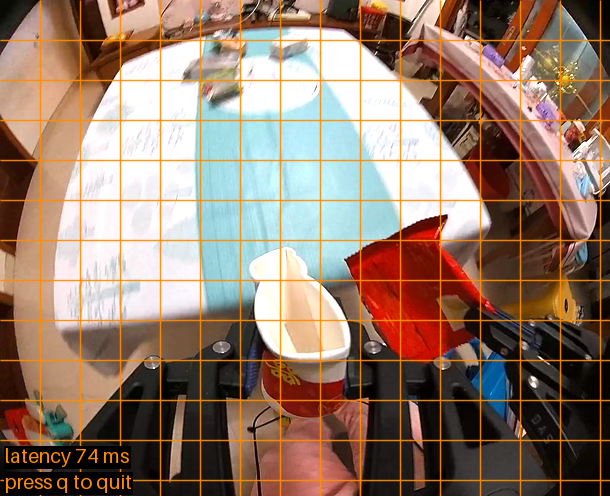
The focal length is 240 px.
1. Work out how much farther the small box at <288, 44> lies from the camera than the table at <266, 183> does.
9.9 cm
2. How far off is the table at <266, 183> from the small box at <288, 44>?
34.7 cm
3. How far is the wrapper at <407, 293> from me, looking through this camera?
16.0 cm
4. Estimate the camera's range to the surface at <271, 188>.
24.5 cm
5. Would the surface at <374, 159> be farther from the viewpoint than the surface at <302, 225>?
Yes
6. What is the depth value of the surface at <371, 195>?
25.8 cm
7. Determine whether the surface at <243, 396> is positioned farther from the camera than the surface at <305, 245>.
No
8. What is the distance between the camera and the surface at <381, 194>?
26.0 cm
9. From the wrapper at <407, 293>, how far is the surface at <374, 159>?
18.9 cm
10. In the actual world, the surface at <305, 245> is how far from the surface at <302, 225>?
2.2 cm
